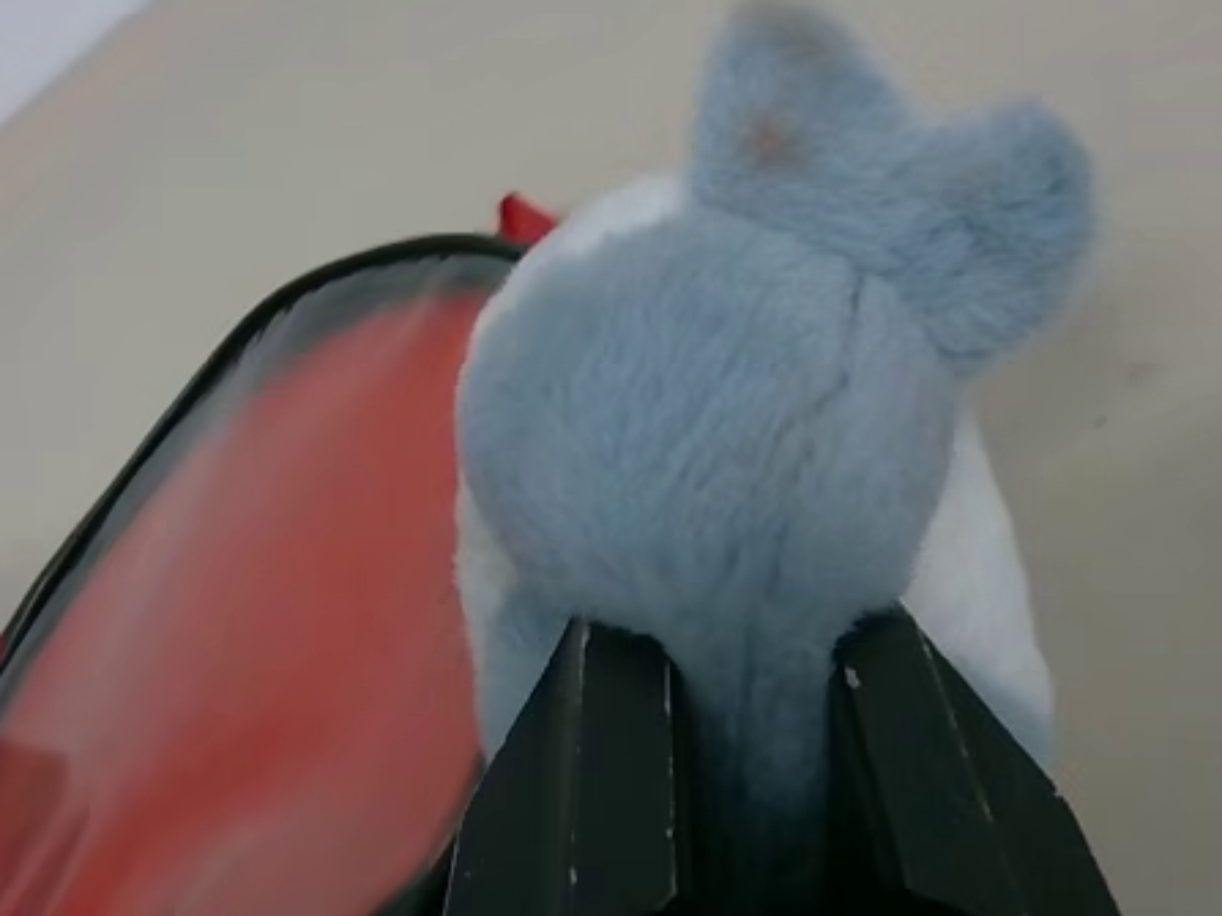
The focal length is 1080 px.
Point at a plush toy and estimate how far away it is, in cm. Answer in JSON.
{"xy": [742, 438], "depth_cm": 7.7}
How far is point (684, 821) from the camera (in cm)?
6.3
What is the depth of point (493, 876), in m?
0.062
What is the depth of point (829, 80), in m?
0.091
